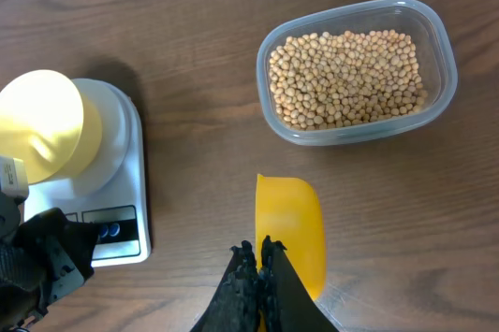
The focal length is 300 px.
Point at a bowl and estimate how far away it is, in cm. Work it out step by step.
Position in the image: (401, 14)
Edge pixels: (259, 92), (452, 54)
Span in pixels = √((452 - 259)² + (92 - 54)²) = 197 px
Actual span ≈ 16.0 cm
Depth = focal length · actual span / span in pixels = 300 · 16.0 / 197 = 24.4 cm
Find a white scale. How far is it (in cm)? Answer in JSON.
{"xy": [99, 196], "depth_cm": 33.9}
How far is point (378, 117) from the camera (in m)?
0.268
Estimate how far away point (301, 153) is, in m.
0.327
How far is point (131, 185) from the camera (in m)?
0.334
